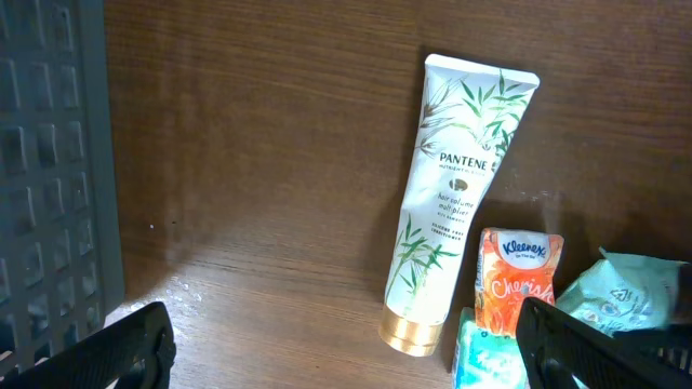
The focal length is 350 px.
how should the end effector move to reach the Pantene tube at pixel (477,95), relative to itself
Give it in m. Leave out the unit. Use signs: + is right and down and forward.
Answer:
(+0.087, -0.029, +0.169)
sideways move needed to align with the green packet at pixel (621,297)? Give it in m. Leave out the unit. Count right as positive.
Answer:
+0.197
How far in the gripper's pointing direction does the green packet at pixel (621,297) lie beyond the fingertips? Give it in m. Leave out the unit.
Answer:
0.121
